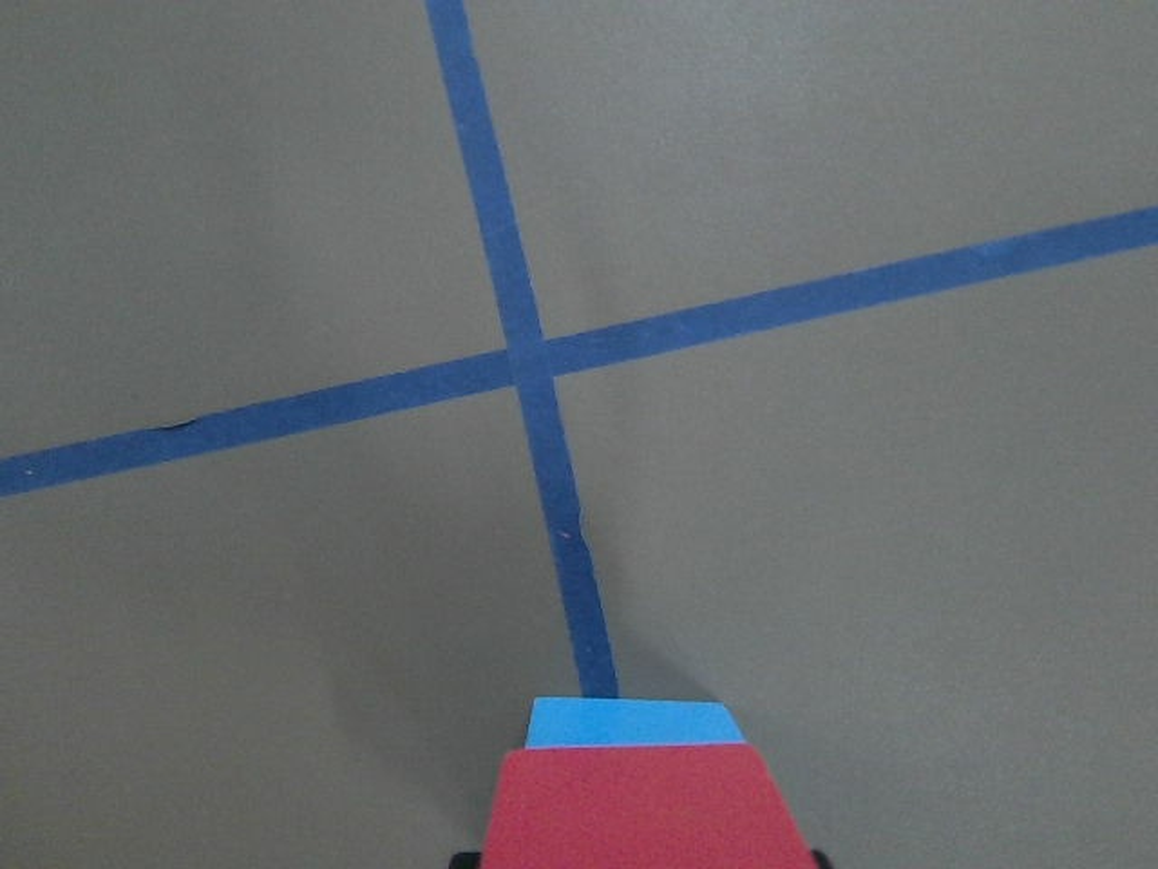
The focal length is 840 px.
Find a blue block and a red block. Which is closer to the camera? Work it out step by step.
Blue block: pixel (565, 723), depth ≈ 20.4 cm
Red block: pixel (673, 806), depth ≈ 14.6 cm
Depths: 14.6 < 20.4
Closer to the camera: red block
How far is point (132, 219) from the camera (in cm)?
22.7
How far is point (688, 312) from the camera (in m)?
0.224
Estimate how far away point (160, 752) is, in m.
0.226
